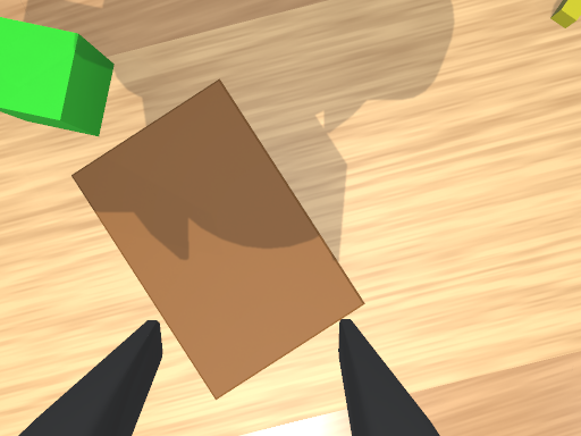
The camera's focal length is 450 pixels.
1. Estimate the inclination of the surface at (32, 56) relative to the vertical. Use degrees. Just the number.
90
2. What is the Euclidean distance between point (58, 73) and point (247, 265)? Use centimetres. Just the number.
14
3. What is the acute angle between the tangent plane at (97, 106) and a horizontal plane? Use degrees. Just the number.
90
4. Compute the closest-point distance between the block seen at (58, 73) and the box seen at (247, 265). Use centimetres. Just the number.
4
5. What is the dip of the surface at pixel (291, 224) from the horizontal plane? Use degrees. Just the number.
0
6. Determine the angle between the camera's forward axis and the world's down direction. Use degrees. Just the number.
0
